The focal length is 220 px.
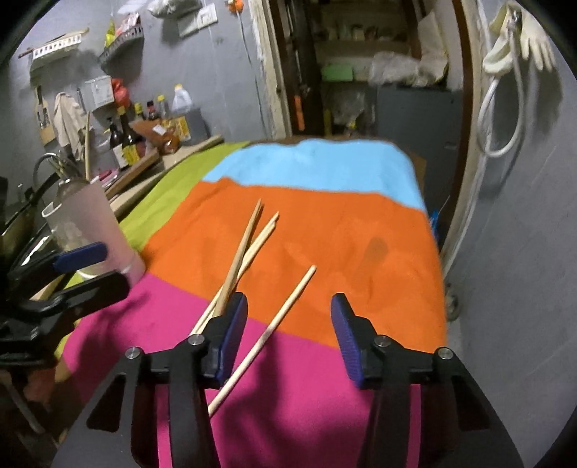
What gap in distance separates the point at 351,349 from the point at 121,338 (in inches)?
8.43

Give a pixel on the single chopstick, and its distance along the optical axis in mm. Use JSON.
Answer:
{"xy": [277, 320], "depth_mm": 160}

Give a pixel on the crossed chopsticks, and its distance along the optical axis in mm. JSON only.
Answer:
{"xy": [239, 251], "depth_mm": 222}

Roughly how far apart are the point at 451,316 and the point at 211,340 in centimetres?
108.1

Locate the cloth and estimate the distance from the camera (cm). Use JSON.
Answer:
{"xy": [360, 259], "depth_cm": 19.5}

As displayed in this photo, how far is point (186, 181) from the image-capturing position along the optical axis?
383mm

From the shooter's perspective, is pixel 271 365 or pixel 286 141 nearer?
pixel 271 365

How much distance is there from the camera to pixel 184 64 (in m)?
0.575

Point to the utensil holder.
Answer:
[93,216]

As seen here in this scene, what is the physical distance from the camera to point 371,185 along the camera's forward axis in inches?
10.73

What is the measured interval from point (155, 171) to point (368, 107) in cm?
114.1

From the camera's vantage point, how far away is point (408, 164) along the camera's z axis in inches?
12.97

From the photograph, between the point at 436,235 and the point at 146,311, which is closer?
the point at 146,311

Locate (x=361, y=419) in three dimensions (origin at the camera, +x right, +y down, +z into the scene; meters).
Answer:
(0.045, 0.106, 0.094)

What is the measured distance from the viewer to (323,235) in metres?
0.226

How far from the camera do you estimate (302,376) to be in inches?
4.87

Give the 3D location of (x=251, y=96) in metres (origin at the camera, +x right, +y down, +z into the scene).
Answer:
(-0.119, -0.492, 0.636)

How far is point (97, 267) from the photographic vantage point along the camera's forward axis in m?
0.192

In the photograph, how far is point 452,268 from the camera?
2.706ft

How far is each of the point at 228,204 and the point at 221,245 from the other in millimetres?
81
